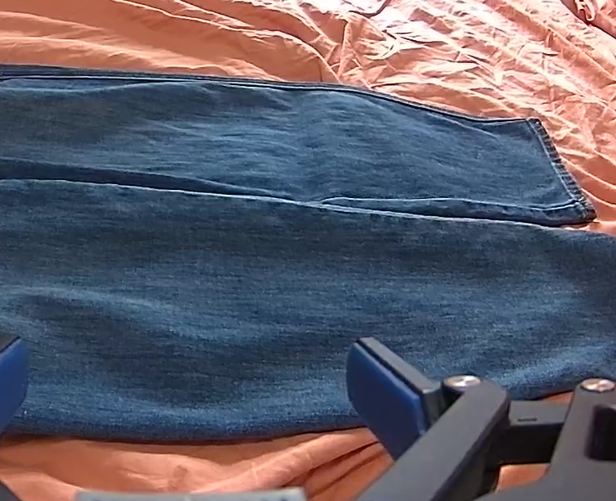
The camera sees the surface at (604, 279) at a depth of 44.8 cm.
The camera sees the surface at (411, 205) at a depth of 50.7 cm.
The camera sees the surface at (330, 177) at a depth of 52.6 cm.
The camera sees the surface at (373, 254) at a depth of 44.4 cm.
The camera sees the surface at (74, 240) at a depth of 40.9 cm.
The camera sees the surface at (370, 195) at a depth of 51.7 cm.
